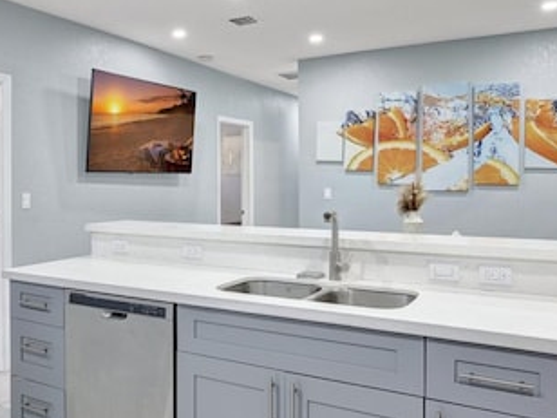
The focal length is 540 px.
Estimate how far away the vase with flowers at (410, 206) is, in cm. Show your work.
Edge pixels: (416, 179), (410, 232)
True size ≈ 31.9 cm
Apparent size = √((416 - 410)² + (232 - 179)²) = 53 px
Distance = focal length · true size / apparent size = 540 · 31.9 / 53 = 325.0 cm
